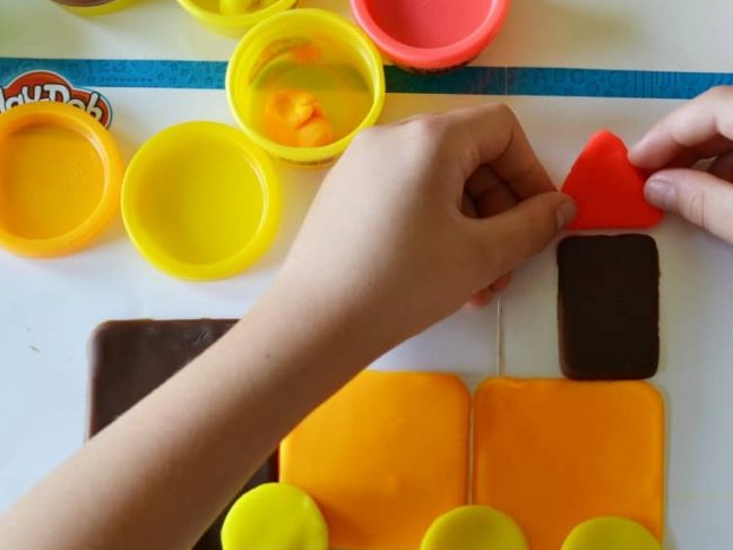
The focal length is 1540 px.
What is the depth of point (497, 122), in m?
0.578
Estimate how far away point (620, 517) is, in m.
0.593
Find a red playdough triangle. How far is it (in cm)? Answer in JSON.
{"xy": [609, 188], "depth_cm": 61.6}
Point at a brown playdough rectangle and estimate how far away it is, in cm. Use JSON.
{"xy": [148, 370], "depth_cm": 60.5}
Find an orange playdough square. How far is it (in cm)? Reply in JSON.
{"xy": [569, 455], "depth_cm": 59.9}
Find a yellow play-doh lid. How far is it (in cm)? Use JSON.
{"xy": [43, 179], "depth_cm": 62.8}
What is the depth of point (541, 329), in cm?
61.4
